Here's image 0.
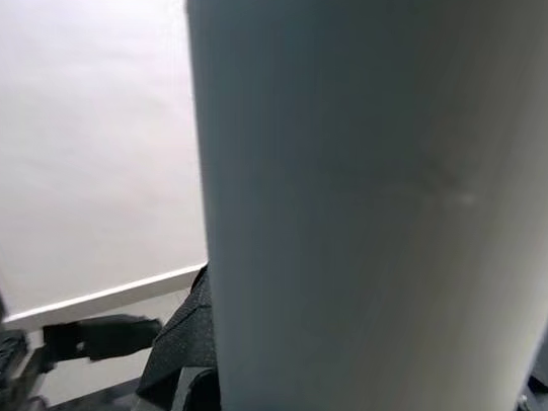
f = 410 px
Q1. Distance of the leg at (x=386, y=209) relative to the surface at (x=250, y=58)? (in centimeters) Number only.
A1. 2.4

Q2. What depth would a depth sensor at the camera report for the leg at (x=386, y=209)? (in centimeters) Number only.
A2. 4.9

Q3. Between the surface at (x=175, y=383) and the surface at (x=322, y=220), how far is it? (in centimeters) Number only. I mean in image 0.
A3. 3.6

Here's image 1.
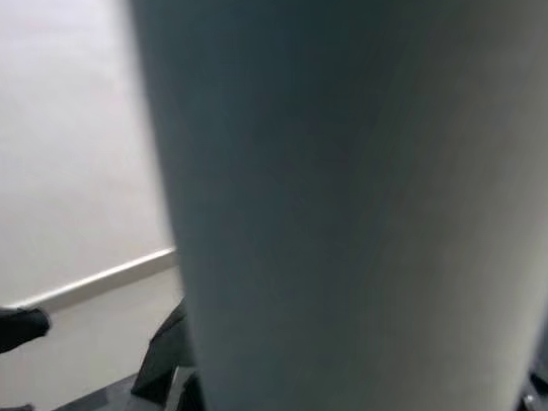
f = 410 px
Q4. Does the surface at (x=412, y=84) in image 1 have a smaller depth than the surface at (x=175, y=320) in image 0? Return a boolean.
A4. True

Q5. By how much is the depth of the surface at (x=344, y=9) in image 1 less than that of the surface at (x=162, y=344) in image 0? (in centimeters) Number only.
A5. 2.9

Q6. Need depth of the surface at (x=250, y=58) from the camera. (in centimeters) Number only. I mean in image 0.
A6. 4.7

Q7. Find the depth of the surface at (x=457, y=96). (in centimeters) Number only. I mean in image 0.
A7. 4.4

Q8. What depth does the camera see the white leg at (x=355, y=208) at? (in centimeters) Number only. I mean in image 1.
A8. 4.7

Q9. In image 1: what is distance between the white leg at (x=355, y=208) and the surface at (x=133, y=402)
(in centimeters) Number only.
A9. 4.6

